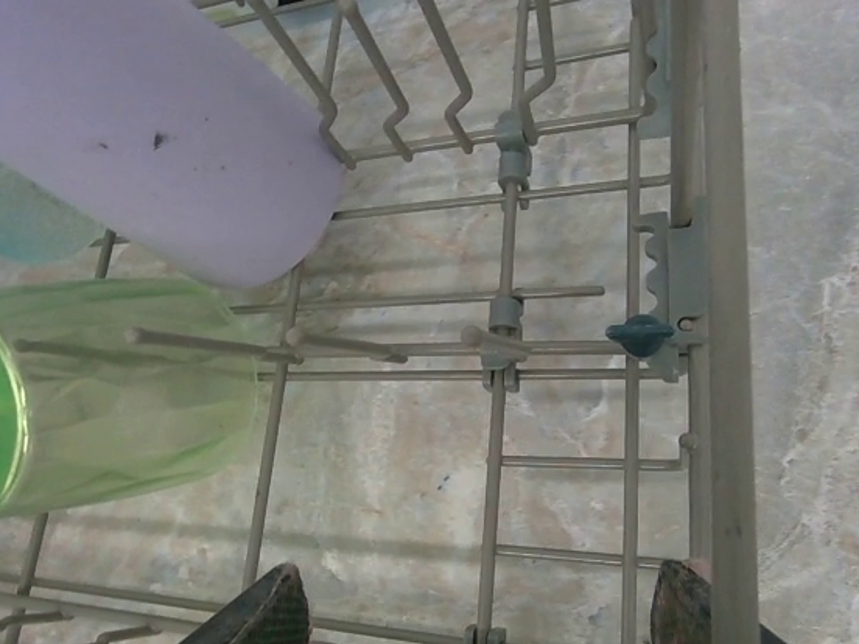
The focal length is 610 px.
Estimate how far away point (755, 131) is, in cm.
24.2
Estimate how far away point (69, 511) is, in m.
0.295
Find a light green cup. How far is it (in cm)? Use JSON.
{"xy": [80, 416], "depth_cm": 17.5}
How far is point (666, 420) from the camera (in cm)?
22.2
